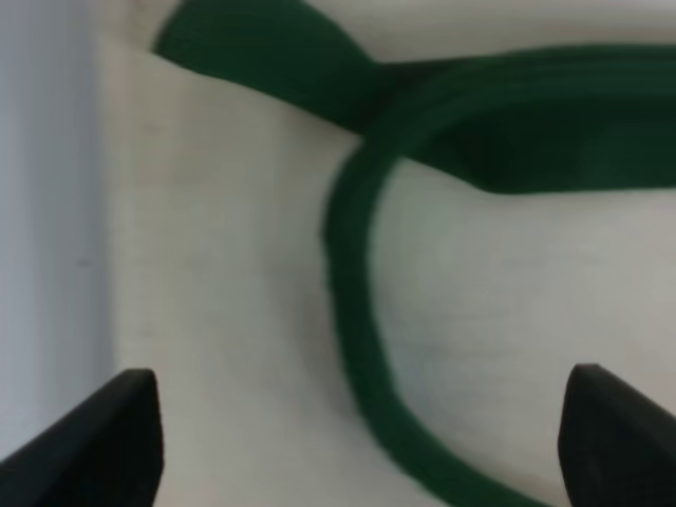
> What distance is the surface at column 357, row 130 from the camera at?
9 in
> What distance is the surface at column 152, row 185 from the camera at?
10 in
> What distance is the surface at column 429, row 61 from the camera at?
9 in
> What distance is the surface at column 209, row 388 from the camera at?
10 in
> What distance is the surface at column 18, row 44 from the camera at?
9 in
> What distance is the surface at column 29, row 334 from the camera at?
10 in
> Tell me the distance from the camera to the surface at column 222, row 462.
10 in
